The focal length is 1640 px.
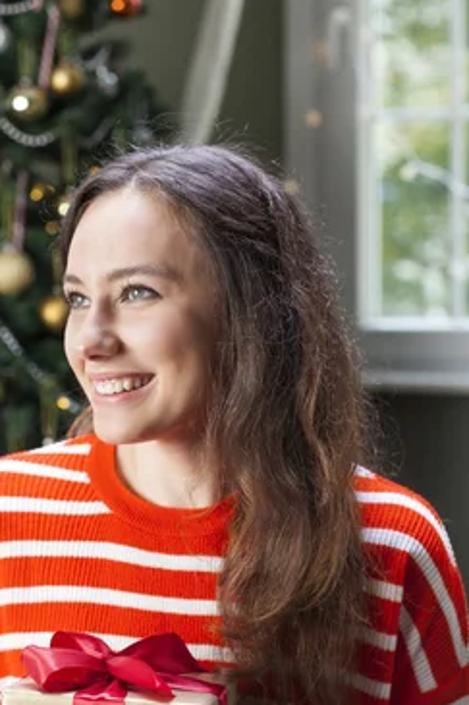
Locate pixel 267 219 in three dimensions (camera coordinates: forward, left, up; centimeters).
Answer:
(139, -3, 11)

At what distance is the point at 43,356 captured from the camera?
8.94 feet

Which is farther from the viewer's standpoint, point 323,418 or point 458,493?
point 458,493

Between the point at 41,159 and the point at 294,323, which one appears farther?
the point at 41,159

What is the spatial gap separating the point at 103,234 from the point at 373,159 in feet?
6.32

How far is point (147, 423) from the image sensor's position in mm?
1337

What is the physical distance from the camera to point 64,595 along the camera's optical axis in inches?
56.4

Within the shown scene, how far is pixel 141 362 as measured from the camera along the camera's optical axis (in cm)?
132

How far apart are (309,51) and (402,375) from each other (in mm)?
673

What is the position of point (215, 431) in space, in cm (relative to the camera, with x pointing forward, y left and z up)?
(138, 2, -7)

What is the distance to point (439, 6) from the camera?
3.10 metres

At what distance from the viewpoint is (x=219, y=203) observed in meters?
1.36

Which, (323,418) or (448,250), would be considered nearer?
(323,418)

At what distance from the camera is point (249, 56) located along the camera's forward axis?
330 cm

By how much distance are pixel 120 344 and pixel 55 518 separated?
0.71 feet

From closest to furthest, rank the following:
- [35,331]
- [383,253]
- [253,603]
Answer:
[253,603], [35,331], [383,253]

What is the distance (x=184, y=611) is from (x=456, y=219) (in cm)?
183

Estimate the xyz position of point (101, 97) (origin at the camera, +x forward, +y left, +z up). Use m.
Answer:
(2.74, 0.22, 0.42)

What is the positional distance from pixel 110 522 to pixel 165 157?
12.6 inches

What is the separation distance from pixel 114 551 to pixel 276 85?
2.03 m

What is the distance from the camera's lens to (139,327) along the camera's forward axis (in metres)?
1.32

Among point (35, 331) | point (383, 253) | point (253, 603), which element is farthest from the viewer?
point (383, 253)

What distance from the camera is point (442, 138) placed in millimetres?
3113
